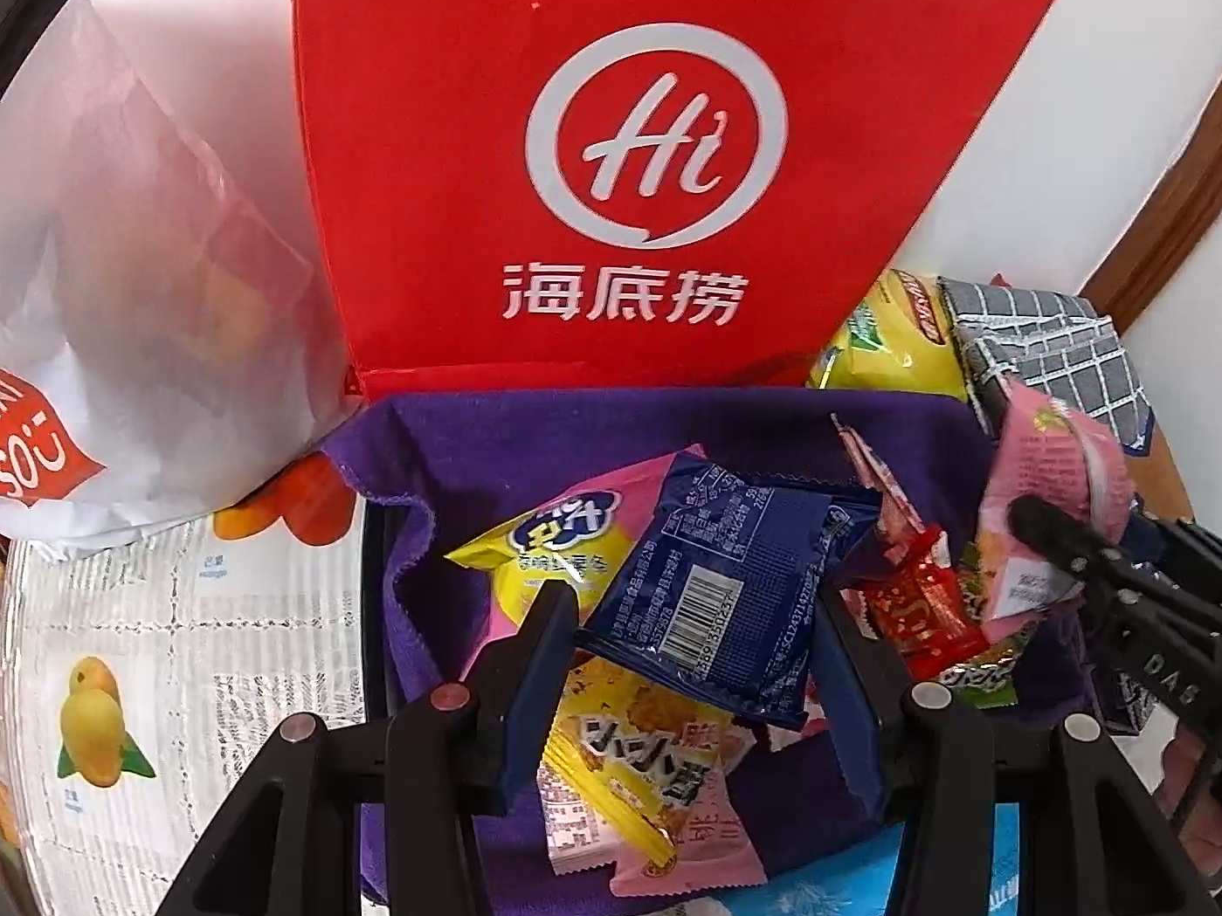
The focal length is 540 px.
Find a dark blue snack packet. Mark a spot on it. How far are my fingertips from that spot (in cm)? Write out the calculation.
Where the fingertips would meet: pixel (686, 597), depth ≈ 13.1 cm
Dark blue snack packet: pixel (723, 593), depth ≈ 11.0 cm
Ahead = object depth − fingertip depth = 11.0 − 13.1 = -2.1 cm
Right of the fingertips ≈ 0.8 cm
Down from the fingertips ≈ -0.6 cm
Total distance = √(ahead² + right² + down²) = √((-2.1)² + 0.8² + (-0.6)²) = 2.3 cm
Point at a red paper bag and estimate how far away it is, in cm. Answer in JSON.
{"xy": [610, 111], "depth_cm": 13.5}
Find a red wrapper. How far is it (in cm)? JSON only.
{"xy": [917, 600], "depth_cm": 22.1}
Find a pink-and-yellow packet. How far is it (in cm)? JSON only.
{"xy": [567, 554], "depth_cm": 15.9}
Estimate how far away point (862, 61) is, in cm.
12.9
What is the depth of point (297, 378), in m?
0.188
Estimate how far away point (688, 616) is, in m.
0.110
